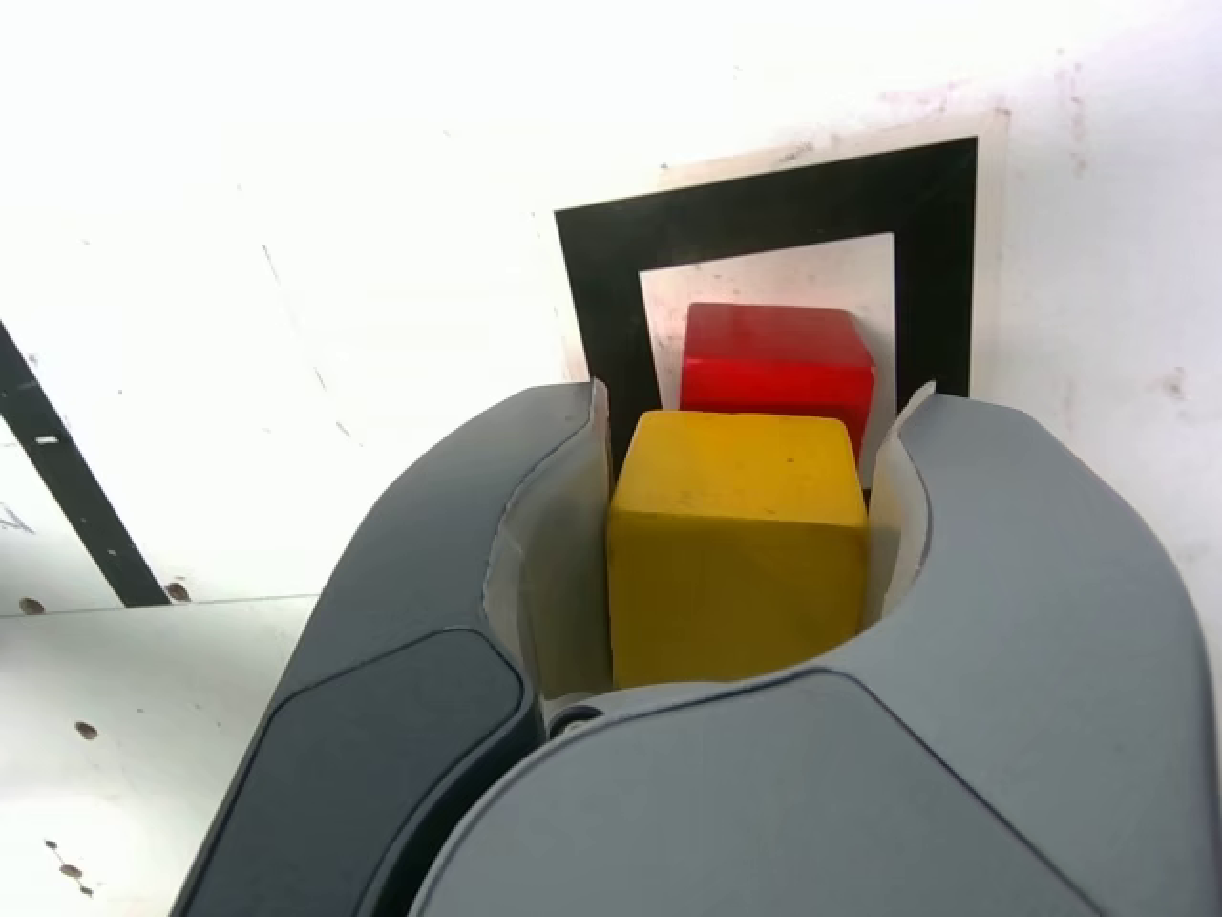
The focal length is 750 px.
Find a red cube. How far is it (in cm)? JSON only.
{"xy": [779, 360], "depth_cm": 15.6}
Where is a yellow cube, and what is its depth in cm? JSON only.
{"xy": [736, 545], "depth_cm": 11.3}
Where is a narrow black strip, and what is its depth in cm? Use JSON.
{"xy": [69, 478], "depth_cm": 24.3}
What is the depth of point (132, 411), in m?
0.23
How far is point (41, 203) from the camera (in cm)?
19.8
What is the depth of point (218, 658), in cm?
27.7
